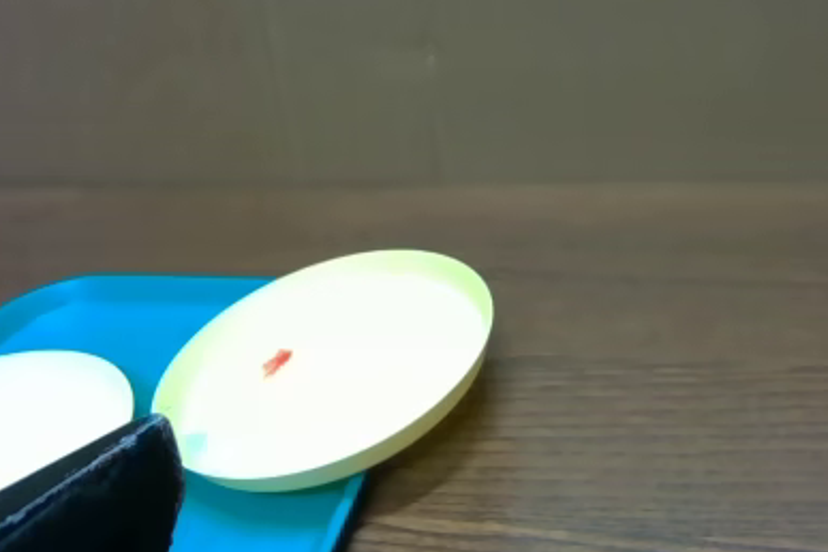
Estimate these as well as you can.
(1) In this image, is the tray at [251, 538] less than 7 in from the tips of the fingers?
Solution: No
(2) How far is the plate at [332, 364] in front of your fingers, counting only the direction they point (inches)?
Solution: 9.8 in
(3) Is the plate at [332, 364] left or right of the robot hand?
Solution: Left
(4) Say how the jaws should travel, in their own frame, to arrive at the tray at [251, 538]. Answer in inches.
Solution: Left by 4.5 in, down by 7.5 in, forward by 5.6 in
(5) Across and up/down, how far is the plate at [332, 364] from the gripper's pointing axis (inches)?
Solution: Left by 4.0 in, down by 7.0 in
